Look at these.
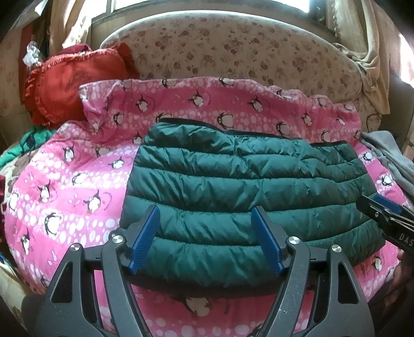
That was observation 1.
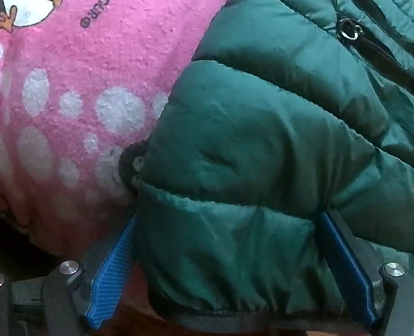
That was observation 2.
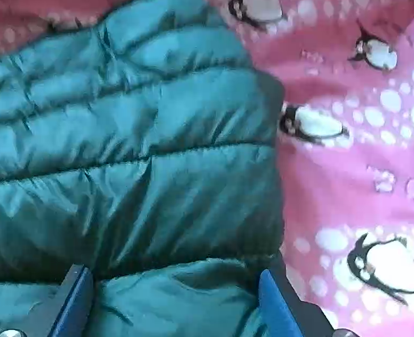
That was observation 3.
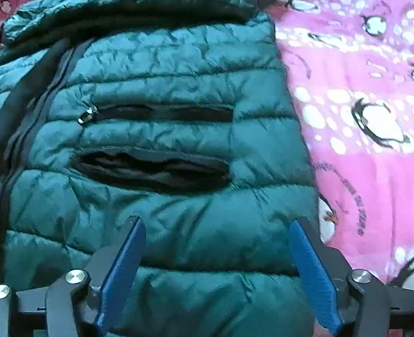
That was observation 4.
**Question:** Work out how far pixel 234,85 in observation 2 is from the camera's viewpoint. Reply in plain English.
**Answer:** Somewhere near 0.077 m.

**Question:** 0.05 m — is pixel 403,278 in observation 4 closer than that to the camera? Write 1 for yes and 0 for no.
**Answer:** 0

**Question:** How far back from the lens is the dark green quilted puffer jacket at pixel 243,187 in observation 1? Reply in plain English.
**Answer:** It's about 0.158 m away.

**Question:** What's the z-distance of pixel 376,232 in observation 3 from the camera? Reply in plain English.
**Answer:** Roughly 0.156 m.

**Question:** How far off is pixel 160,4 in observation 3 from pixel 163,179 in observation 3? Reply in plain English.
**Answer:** Around 0.107 m, point to point.

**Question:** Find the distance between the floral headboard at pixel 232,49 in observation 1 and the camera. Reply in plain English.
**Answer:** The depth is 0.374 m.

